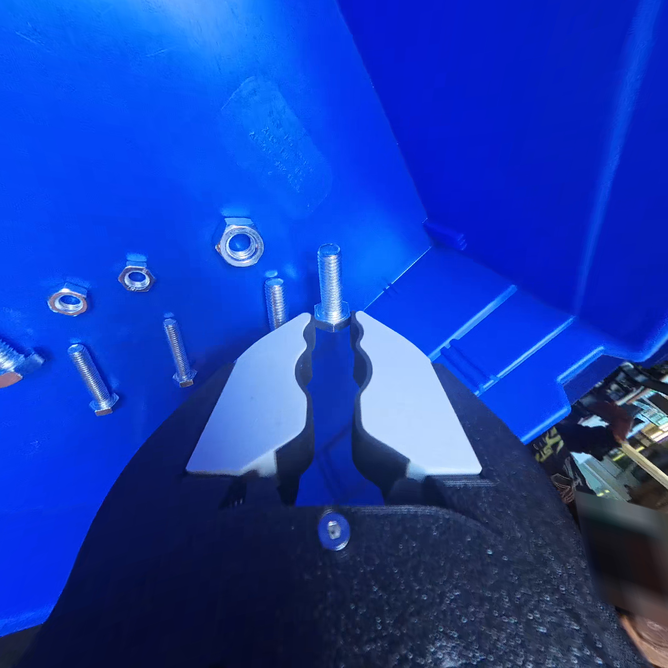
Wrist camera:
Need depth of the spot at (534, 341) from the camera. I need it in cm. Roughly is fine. around 12 centimetres
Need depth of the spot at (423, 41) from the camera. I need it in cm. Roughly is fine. around 7 centimetres
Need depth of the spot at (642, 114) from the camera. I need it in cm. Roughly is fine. around 5 centimetres
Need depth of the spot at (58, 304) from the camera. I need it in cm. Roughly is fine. around 9 centimetres
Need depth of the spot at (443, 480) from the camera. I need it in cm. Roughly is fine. around 6 centimetres
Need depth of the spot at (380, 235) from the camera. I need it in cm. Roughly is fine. around 14 centimetres
